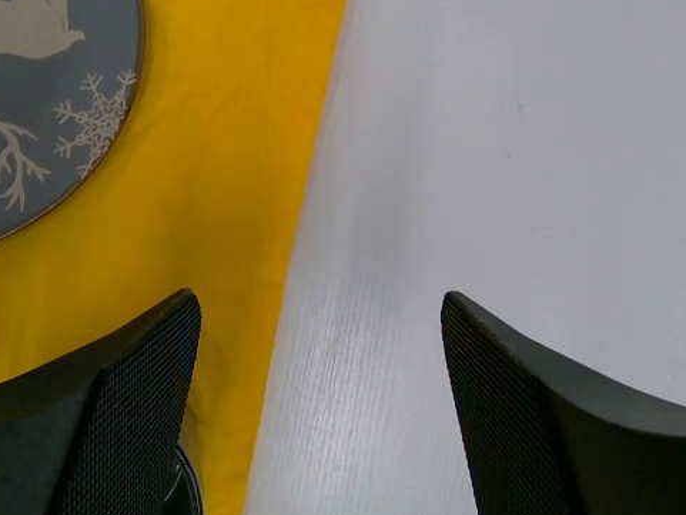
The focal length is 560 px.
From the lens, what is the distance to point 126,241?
0.260 metres

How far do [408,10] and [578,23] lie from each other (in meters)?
0.104

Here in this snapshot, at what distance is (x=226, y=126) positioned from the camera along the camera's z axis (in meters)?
0.268

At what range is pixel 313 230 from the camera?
0.932ft

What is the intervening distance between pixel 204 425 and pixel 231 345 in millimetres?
40

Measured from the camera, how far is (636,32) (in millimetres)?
330

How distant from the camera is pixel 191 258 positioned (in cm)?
26.7

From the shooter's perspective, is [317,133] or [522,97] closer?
[317,133]

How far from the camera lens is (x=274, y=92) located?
0.273 meters

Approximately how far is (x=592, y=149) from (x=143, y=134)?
247 millimetres

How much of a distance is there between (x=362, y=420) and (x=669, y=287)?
199mm

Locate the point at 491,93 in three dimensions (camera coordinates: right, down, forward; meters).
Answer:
(0.082, -0.091, 0.308)

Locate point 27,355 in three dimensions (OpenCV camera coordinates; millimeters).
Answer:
(-144, 45, 251)

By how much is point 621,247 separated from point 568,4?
5.66 inches

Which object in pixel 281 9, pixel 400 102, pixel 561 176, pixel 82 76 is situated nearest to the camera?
pixel 82 76

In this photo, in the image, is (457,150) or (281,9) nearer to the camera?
(281,9)

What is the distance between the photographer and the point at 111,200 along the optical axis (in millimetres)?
258

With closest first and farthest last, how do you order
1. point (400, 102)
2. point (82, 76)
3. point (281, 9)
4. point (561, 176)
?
1. point (82, 76)
2. point (281, 9)
3. point (400, 102)
4. point (561, 176)

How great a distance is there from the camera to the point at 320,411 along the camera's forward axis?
0.285 m

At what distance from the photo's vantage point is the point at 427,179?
0.980ft

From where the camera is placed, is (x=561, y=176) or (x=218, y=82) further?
(x=561, y=176)

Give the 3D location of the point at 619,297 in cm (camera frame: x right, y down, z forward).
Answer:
(15.9, 2.3, 32.6)

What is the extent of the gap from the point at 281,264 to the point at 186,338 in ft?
0.471
